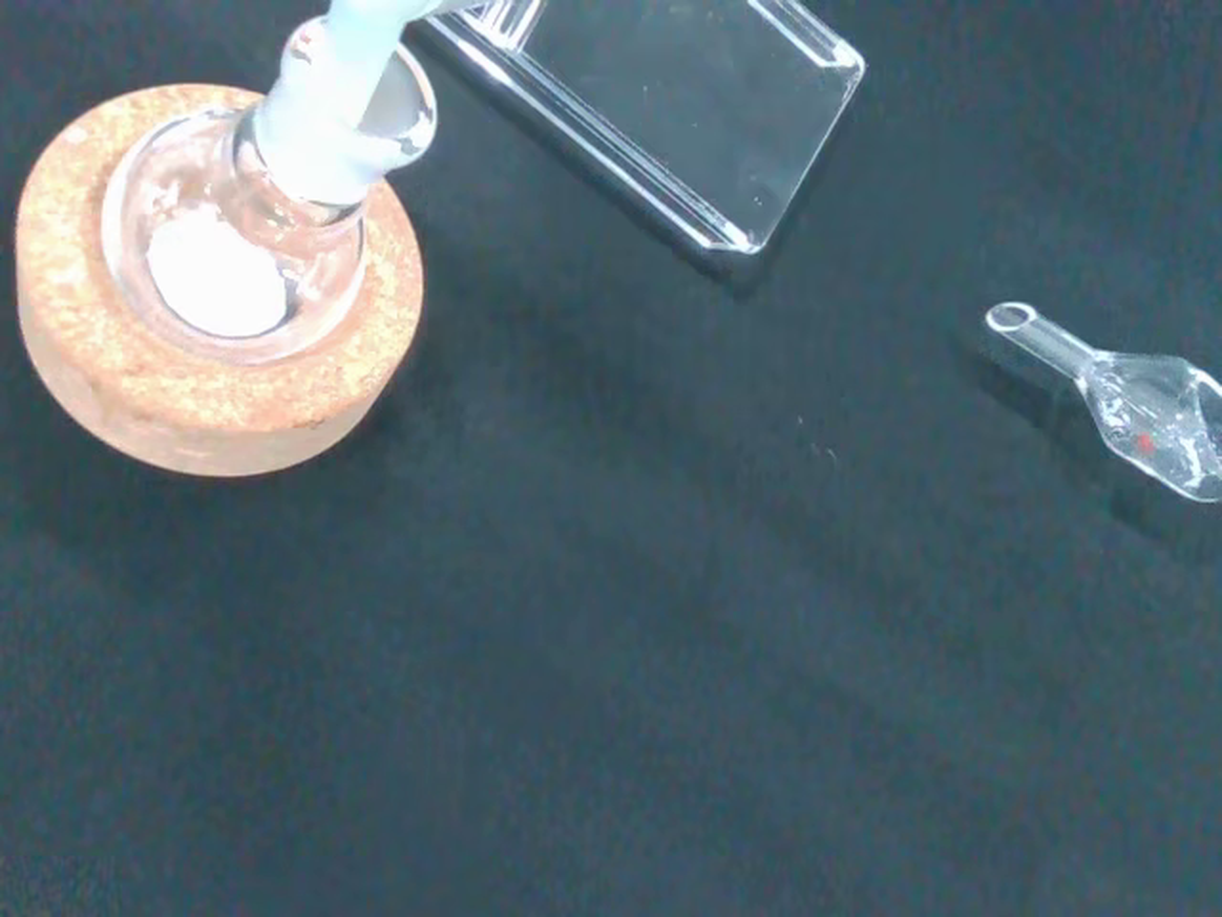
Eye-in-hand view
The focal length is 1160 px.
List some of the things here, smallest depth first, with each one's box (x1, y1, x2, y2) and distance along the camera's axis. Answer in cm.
1. round cork ring: [15, 84, 424, 478], 22.3 cm
2. round-bottom glass flask: [101, 19, 435, 363], 22.4 cm
3. clear plastic tray: [430, 0, 865, 254], 34.8 cm
4. clear glass funnel: [985, 302, 1222, 502], 37.8 cm

